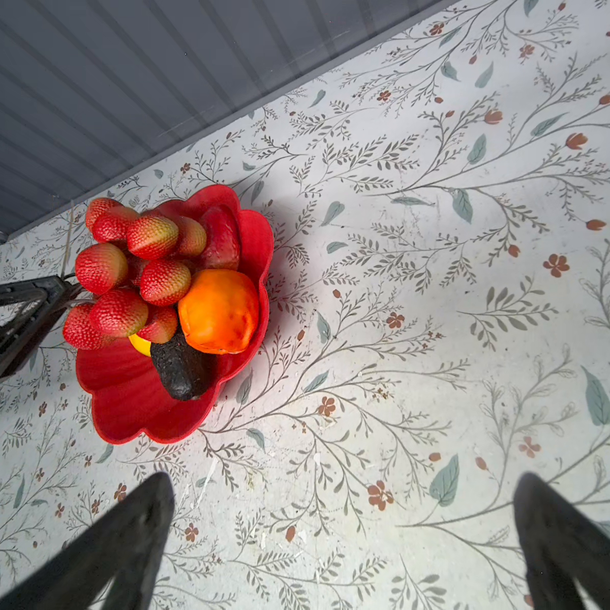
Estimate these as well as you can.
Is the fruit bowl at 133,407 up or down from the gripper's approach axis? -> down
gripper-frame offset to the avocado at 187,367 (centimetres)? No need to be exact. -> left 15 centimetres, down 10 centimetres, forward 19 centimetres
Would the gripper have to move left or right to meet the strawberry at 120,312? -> left
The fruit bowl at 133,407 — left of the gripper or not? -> yes
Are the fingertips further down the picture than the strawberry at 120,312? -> yes
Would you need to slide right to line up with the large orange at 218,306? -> no
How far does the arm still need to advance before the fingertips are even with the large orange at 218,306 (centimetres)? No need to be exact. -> approx. 20 centimetres
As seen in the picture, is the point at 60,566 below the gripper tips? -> yes
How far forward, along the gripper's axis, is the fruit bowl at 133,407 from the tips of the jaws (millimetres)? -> approx. 196 millimetres
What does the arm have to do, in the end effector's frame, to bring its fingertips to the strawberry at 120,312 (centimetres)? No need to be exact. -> left 18 centimetres, down 4 centimetres, forward 17 centimetres
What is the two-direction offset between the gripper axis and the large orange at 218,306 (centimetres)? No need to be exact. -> left 12 centimetres, down 5 centimetres
